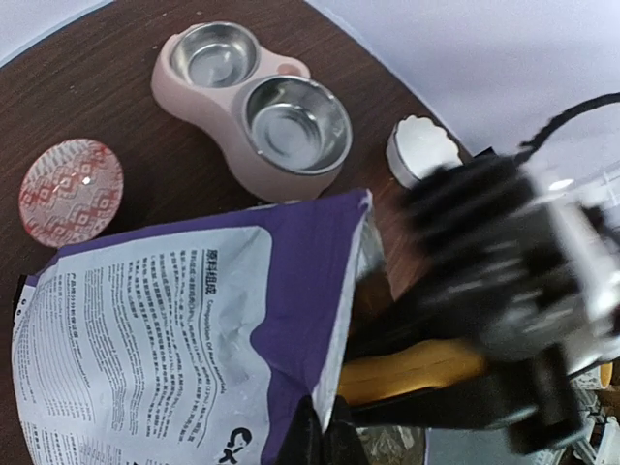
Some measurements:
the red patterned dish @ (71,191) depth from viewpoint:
11.4 inches
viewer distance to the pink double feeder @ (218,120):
14.1 inches
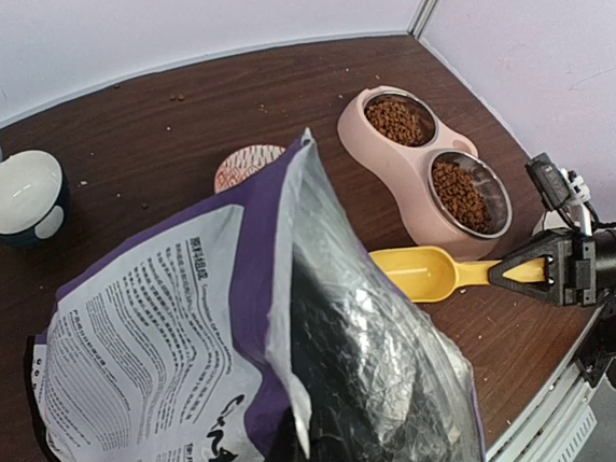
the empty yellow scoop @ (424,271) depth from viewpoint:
14.5 inches
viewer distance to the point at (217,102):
19.9 inches
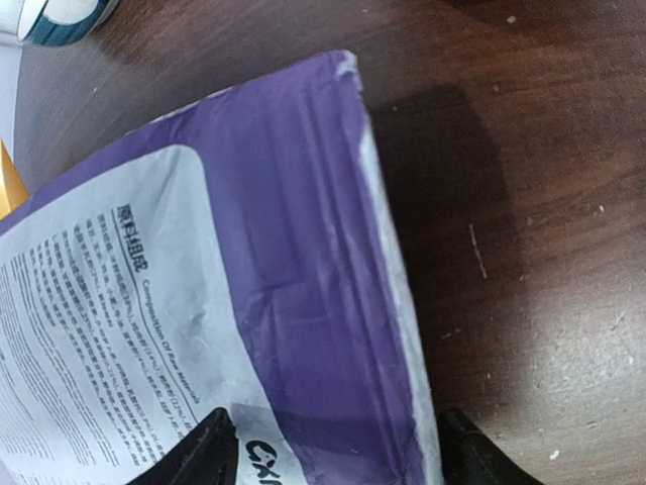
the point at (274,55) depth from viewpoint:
5.0 inches
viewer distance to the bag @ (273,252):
3.1 inches
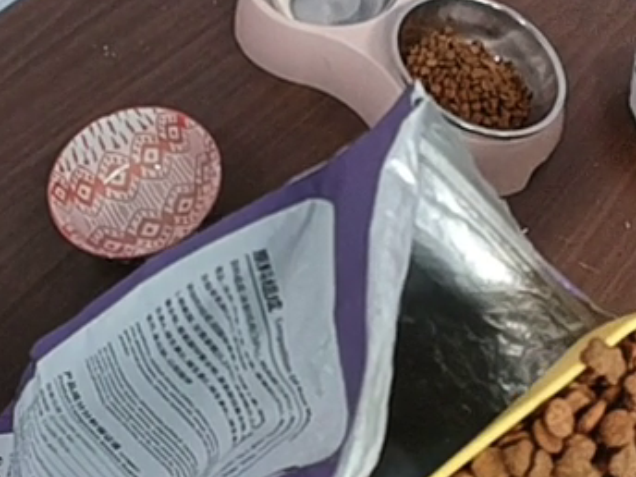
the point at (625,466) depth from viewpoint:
4.7 inches
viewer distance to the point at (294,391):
5.4 inches
